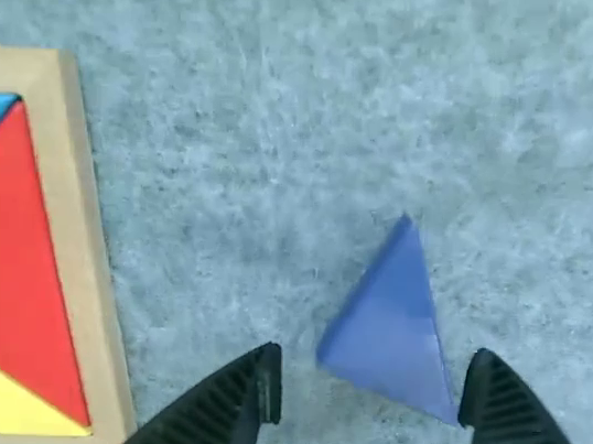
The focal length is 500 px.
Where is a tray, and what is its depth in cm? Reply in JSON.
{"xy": [84, 253], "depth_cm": 12.8}
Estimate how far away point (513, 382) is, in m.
0.104
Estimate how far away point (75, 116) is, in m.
0.117
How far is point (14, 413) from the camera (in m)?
0.149
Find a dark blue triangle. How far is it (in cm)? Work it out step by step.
Location: (389, 324)
Edge pixels: (318, 344), (436, 318)
Apparent size = sqrt((436 - 318)^2 + (344 - 318)^2) = 121 px
Actual size ≈ 3.3 cm
Depth = focal length * actual size / apparent size = 500 * 3.3 / 121 = 13.6 cm
